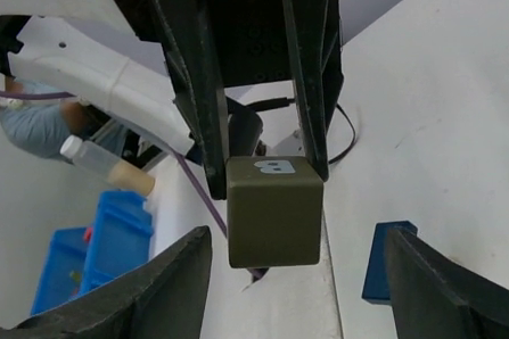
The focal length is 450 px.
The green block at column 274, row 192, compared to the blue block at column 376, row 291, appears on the left side in the image.
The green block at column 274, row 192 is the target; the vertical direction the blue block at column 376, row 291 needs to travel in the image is up.
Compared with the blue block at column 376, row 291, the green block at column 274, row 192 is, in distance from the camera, closer.
